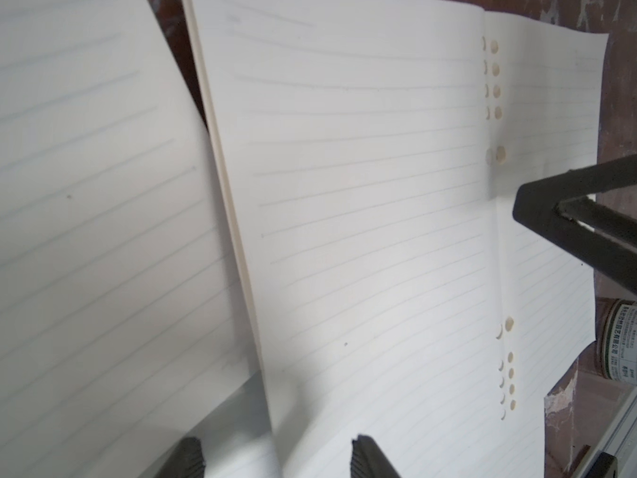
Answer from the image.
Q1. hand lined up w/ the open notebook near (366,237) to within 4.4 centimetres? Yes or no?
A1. no

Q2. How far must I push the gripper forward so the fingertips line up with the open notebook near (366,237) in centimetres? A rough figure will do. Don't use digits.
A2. five centimetres

